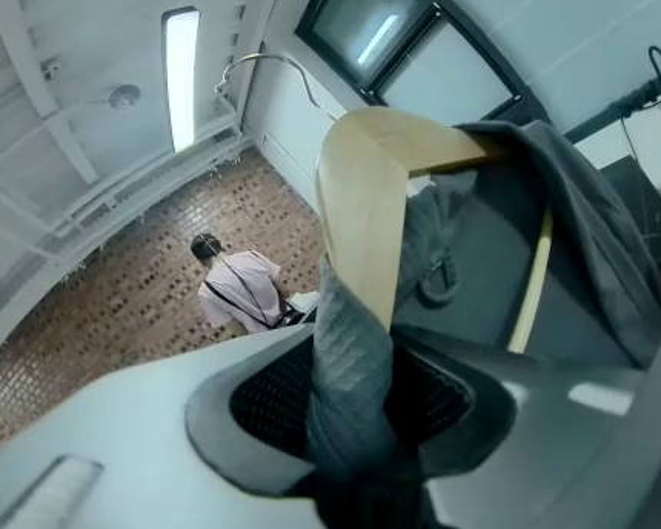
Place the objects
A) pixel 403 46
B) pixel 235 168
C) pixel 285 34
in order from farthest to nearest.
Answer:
1. pixel 235 168
2. pixel 285 34
3. pixel 403 46

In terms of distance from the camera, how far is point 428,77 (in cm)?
120.5

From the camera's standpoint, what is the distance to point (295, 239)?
2606 mm

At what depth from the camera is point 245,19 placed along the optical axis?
117.5 cm

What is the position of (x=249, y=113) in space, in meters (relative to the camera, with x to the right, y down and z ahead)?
(-0.931, -1.625, 2.157)

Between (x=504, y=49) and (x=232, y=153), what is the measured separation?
2.727 metres

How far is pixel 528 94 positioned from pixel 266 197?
255.9cm

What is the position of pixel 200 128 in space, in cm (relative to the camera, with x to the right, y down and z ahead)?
(-128.2, -124.1, 183.9)

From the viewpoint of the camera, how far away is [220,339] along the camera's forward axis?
2117 millimetres

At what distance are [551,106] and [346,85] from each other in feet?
5.029

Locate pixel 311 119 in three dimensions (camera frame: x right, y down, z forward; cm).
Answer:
(-18.8, -125.3, 176.8)

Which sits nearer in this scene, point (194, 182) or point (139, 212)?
point (139, 212)

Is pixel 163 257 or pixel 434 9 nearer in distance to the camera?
pixel 434 9

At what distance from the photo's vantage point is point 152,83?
1.200 m

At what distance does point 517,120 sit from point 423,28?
87.3cm

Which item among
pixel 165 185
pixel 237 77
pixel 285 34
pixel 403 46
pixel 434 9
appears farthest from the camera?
pixel 165 185

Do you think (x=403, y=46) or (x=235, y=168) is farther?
(x=235, y=168)

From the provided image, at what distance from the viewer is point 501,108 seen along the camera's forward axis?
104.2 centimetres

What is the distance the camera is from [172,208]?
2074 millimetres

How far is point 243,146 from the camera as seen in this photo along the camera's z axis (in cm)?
244.4

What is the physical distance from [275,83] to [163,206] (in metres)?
1.624

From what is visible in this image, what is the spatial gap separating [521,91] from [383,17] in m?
1.102

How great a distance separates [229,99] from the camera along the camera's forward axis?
199.9cm
